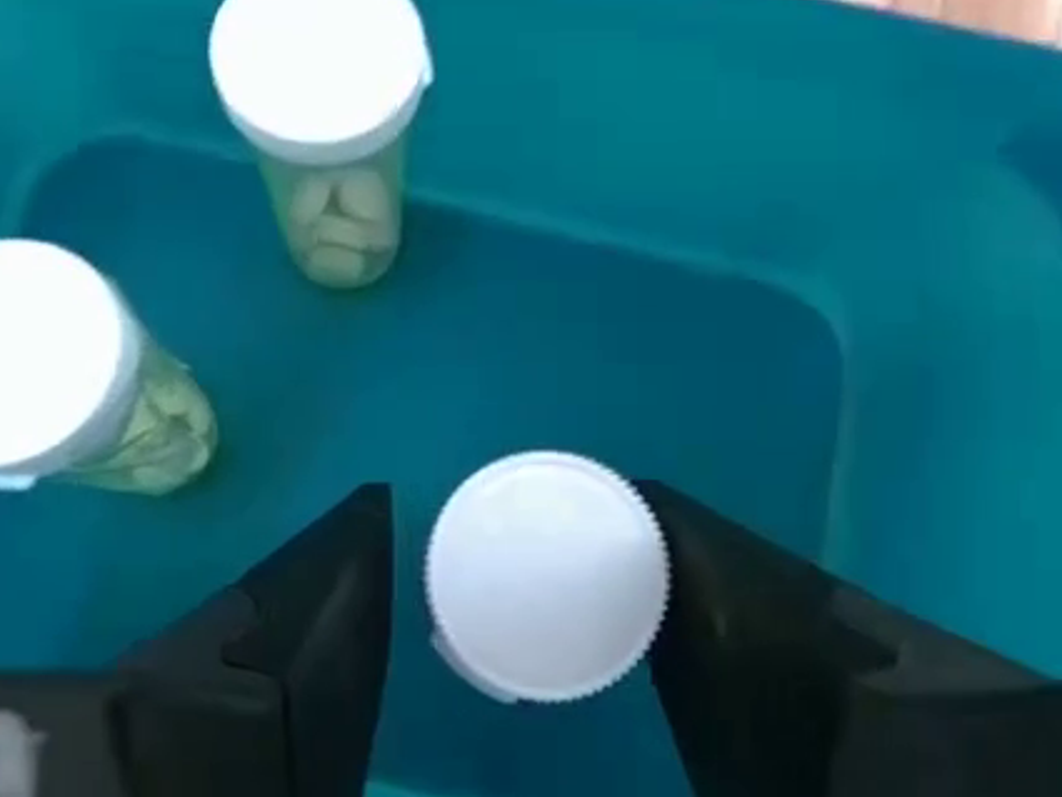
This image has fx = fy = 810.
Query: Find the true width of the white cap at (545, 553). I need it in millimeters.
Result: 26 mm
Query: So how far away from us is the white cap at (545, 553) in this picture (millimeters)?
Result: 86 mm
